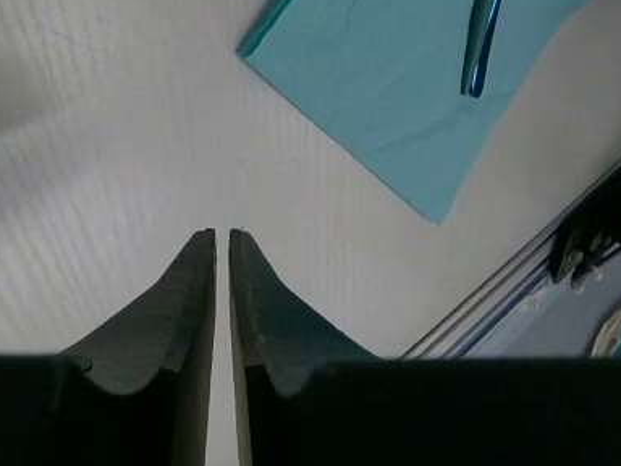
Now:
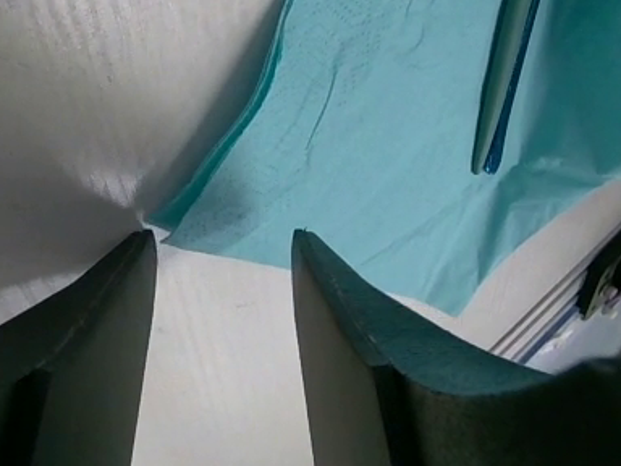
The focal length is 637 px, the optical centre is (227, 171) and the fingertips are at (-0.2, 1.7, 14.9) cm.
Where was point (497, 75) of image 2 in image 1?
[481, 6]
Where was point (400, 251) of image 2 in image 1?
[405, 149]
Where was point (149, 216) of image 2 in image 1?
[240, 39]
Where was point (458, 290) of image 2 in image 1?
[447, 206]
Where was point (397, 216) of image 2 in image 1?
[404, 109]
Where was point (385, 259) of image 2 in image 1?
[394, 153]
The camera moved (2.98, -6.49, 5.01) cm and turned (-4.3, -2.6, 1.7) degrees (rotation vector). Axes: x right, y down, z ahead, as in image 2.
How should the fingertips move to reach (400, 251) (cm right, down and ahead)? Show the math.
Same point in image 1: (405, 149)
Lens distortion: small
Without the rotation = (405, 149) rotated by (4.3, 2.6, -1.7) degrees = (436, 94)
Shift in y = 94 - 251 = -157 px
Pixels from centre = 94 - 171 = -77 px
Depth = (focal length * move down - pixels from centre * move ahead) / shift = (637 * (-6.49) - (-77) * 5.01) / (-157) = (-4134.13 - (-385.77)) / (-157) = -3748.36 / (-157) = 23.9 cm
Right of the camera = (x - centre x) * depth / focal length = (400 - 227) * 23.9 / 637 = 6.5 cm
Down from the camera = (y - centre y) * depth / focal length = (251 - 171) * 23.9 / 637 = 3.0 cm
From the fingertips = (right, down, depth) - fingertips = (6.5, 3.0, 23.9) - (-0.2, 1.7, 14.9) = (6.7, 1.3, 9.0) cm
Between the fingers? no
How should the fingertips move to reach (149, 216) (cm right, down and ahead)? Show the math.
Same point in image 1: (240, 39)
Lens distortion: small
Without the rotation = (240, 39) rotated by (4.3, 2.6, -1.7) degrees = (265, -13)
Shift in y = -13 - 216 = -229 px
Pixels from centre = -13 - 171 = -184 px
Depth = (focal length * move down - pixels from centre * move ahead) / shift = (637 * (-6.49) - (-184) * 5.01) / (-229) = (-4134.13 - (-921.84)) / (-229) = -3212.29 / (-229) = 14.0 cm
Right of the camera = (x - centre x) * depth / focal length = (149 - 227) * 14.0 / 637 = -1.7 cm
Down from the camera = (y - centre y) * depth / focal length = (216 - 171) * 14.0 / 637 = 1.0 cm
From the fingertips = (right, down, depth) - fingertips = (-1.7, 1.0, 14.0) - (-0.2, 1.7, 14.9) = (-1.5, -0.7, -0.9) cm
Between the fingers? maybe
